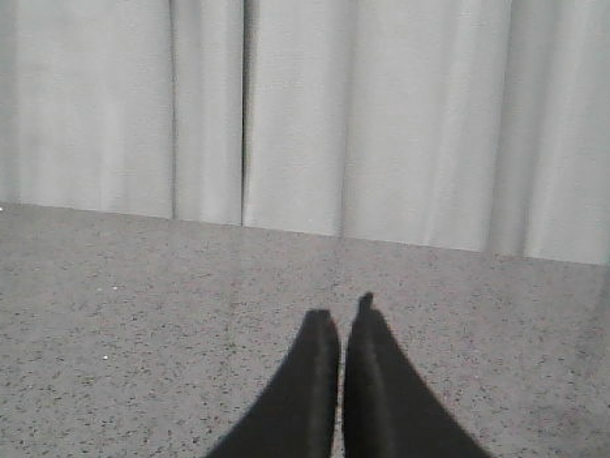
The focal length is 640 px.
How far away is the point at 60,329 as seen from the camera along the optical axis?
460 mm

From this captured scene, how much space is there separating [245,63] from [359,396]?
22.86 inches

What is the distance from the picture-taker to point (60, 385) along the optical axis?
401mm

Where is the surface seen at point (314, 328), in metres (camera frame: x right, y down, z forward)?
(0.002, 0.016, 0.104)

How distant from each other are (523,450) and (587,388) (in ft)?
0.325

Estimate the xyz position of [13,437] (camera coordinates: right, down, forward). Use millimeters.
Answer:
(-149, 106, 356)

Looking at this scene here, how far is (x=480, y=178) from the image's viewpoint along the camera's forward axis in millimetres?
652

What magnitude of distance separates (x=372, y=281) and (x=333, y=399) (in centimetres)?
50.1

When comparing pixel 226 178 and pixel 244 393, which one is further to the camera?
pixel 226 178

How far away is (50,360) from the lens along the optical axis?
42.4 cm

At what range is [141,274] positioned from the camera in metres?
0.553

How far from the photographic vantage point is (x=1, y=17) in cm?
63.0

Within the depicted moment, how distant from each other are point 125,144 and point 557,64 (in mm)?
439

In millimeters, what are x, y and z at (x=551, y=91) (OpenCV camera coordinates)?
(246, -136, 621)

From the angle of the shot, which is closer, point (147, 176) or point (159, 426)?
point (159, 426)

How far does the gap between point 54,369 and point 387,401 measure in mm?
375

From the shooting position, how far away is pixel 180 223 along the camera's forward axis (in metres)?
0.674

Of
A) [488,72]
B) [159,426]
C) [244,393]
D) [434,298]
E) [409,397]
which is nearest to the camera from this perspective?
[409,397]

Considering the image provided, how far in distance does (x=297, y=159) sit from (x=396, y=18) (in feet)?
0.567

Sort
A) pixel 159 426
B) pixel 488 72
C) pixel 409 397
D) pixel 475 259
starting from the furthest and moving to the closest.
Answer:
pixel 475 259, pixel 488 72, pixel 159 426, pixel 409 397

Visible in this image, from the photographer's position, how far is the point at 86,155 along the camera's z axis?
0.670 metres

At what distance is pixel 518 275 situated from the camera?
628 mm

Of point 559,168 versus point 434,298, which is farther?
point 559,168
